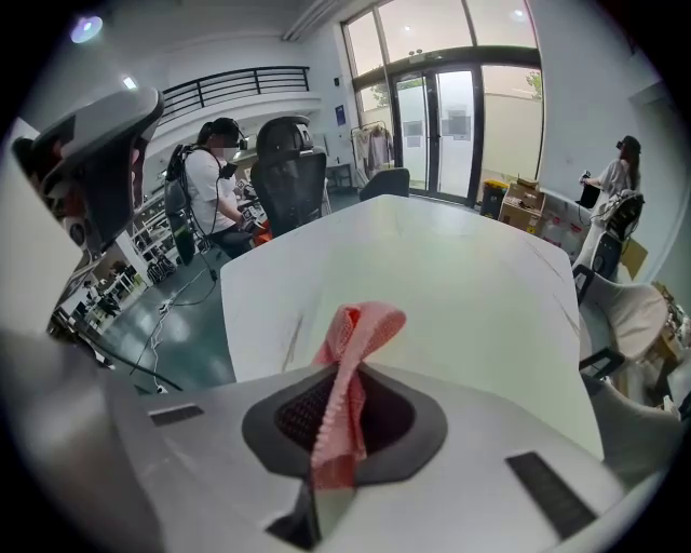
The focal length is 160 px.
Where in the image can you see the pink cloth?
(348, 377)

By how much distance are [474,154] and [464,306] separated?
327.4 centimetres

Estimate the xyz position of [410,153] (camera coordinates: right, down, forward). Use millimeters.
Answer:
(1247, -2576, 2679)

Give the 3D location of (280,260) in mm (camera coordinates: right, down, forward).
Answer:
(-166, -50, 375)

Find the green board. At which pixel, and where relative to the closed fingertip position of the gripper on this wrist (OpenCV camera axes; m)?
(486, 304), offset (0.216, -0.019, 0.098)

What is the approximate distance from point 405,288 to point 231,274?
0.408 metres

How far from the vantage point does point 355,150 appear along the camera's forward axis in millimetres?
3108

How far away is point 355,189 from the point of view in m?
3.906

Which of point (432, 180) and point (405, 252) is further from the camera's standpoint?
point (432, 180)

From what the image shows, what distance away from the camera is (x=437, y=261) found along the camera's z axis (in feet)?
0.952

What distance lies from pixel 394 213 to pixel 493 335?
0.441 metres

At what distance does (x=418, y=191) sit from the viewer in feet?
10.093

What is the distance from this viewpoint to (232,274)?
14.40 inches

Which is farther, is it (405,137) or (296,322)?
(405,137)

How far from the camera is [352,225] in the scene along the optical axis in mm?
465

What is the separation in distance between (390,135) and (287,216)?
3.346m

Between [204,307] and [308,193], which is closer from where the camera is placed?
[308,193]

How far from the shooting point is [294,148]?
58.8cm

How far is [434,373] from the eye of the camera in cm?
15.6
